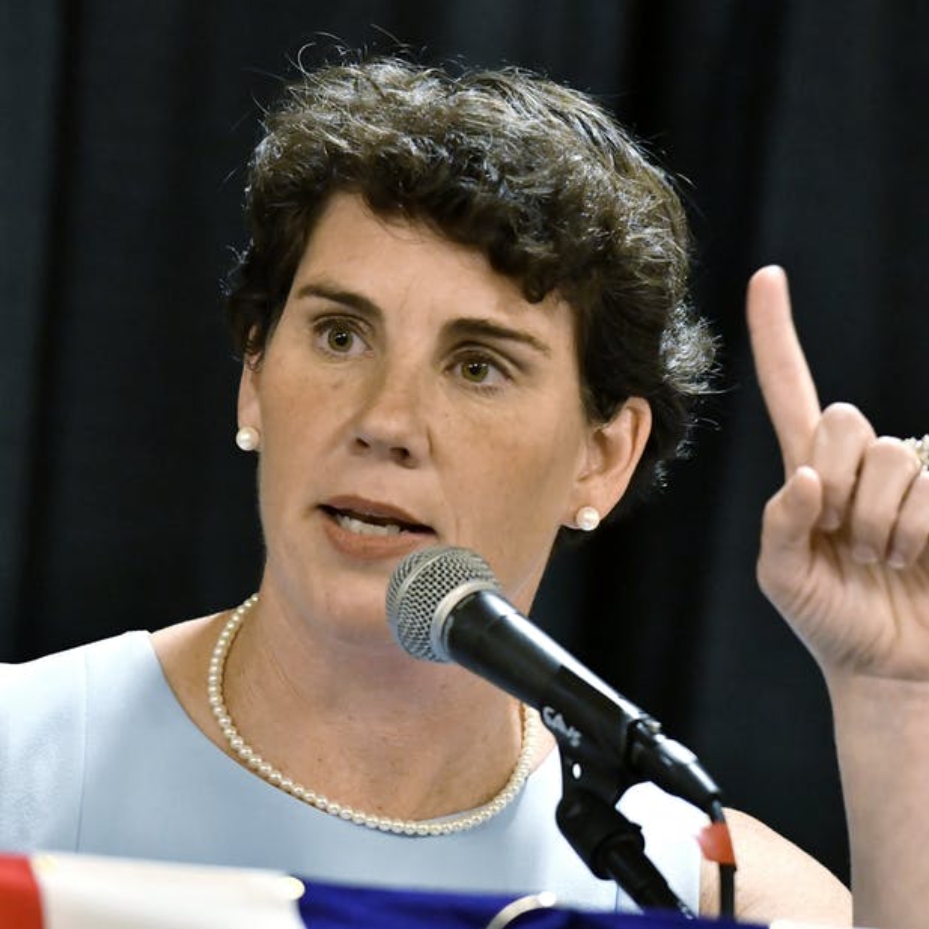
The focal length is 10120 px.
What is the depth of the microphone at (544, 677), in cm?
418.4
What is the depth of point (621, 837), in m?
4.171
